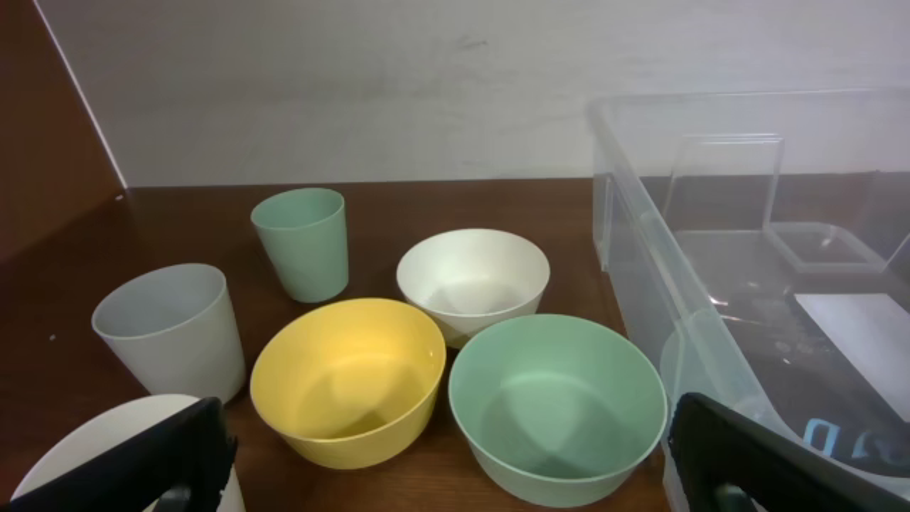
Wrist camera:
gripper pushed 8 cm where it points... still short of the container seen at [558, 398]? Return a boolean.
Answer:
true
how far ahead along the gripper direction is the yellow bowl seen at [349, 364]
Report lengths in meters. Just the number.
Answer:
0.18
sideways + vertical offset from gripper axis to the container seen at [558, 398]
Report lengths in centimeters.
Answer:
right: 7, down: 15
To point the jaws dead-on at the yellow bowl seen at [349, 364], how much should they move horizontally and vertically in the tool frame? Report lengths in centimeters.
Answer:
left: 7, down: 13
